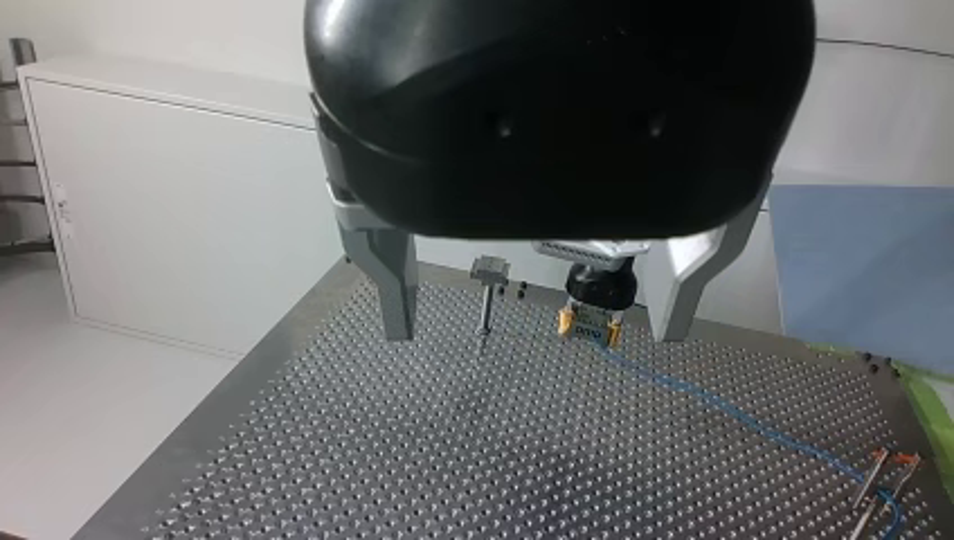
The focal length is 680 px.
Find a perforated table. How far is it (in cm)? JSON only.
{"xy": [428, 448], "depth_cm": 70.5}
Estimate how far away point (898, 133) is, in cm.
141.7
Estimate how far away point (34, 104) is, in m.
1.619
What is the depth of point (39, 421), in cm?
157.5
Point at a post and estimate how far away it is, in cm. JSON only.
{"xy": [489, 295], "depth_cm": 88.6}
